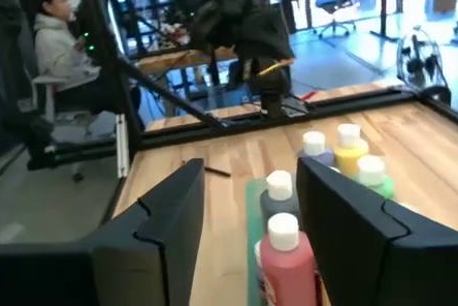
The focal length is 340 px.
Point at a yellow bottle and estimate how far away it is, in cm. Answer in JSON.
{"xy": [350, 150], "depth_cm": 43.8}
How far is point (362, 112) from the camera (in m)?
0.844
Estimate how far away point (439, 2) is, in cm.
432.3
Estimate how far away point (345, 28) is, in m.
4.658
